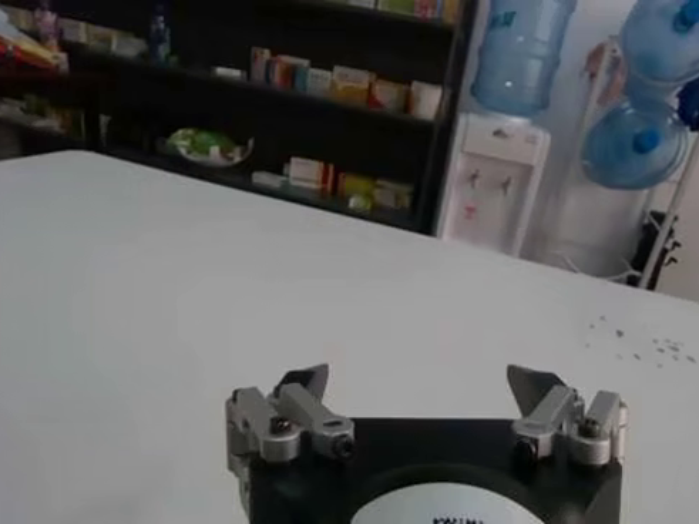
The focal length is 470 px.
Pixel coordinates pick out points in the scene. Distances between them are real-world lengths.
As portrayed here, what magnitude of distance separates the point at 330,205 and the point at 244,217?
114.7 centimetres

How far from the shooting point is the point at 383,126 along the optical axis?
73.05 inches

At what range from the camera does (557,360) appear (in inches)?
16.57

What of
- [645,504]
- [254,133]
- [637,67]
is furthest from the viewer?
[254,133]

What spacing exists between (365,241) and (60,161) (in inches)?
19.79

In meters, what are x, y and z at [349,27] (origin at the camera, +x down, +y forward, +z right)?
(-0.878, 1.781, 0.004)

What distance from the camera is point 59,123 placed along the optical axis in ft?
7.496

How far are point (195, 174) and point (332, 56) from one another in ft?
2.323

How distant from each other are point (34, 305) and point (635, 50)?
1.475 metres

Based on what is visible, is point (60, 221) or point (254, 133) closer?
point (60, 221)

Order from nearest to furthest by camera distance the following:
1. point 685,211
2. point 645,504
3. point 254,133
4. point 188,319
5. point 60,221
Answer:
point 645,504 → point 188,319 → point 60,221 → point 685,211 → point 254,133

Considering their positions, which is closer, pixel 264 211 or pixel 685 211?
pixel 264 211

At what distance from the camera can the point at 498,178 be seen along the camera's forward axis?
58.09 inches

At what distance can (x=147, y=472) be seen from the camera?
0.275 meters

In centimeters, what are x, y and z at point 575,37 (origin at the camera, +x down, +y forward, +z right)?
(-76.1, 152.9, 76.8)

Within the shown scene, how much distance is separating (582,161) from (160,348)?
140.8cm

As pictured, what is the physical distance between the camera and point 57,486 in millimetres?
261

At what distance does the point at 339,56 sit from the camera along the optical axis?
72.26 inches

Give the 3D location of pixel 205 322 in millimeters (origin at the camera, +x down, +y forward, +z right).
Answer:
(52, 417, -122)

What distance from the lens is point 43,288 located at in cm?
44.0

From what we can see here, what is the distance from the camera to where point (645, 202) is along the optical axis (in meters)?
1.635

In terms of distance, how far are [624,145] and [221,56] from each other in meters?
1.590

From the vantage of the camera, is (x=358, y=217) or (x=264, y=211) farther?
(x=358, y=217)
